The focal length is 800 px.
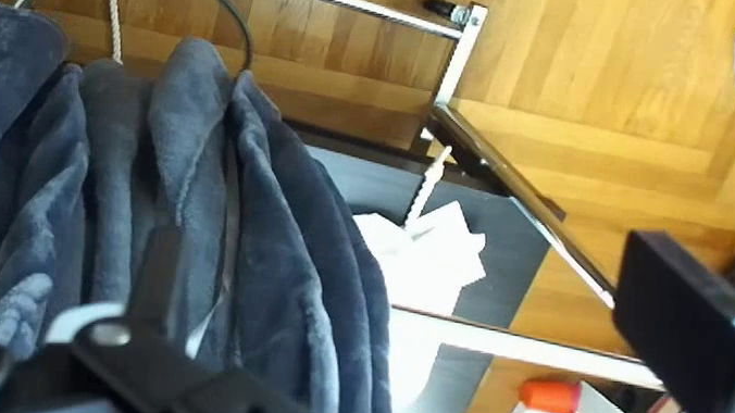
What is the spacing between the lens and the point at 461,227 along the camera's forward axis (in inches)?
43.33

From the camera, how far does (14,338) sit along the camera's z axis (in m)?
0.341

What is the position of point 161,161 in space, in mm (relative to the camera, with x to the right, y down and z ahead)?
(-160, -35, 605)

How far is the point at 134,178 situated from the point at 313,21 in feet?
2.772

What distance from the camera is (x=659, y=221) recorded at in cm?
177.9

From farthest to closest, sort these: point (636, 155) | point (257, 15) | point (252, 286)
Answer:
point (636, 155) > point (257, 15) > point (252, 286)

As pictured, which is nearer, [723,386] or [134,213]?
[723,386]

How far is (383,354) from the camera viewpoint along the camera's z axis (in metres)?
0.564

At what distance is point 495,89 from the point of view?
60.75 inches

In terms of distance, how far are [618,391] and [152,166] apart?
1.589m

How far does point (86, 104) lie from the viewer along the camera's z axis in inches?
26.48

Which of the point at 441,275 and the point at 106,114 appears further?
the point at 441,275

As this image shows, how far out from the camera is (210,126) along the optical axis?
0.679m

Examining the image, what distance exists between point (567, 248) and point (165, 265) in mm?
872

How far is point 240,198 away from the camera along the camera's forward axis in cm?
58.9

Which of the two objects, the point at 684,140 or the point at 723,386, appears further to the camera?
the point at 684,140

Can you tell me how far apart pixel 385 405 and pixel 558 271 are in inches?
51.33

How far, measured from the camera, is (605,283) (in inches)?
35.32

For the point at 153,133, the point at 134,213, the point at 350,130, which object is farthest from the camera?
the point at 350,130

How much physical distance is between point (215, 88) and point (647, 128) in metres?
1.142

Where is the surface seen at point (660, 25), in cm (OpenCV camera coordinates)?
(53.8, -34.0, 157.2)

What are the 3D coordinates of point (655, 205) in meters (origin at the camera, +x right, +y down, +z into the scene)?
(0.585, -0.003, 1.758)

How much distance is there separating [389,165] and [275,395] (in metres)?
0.953
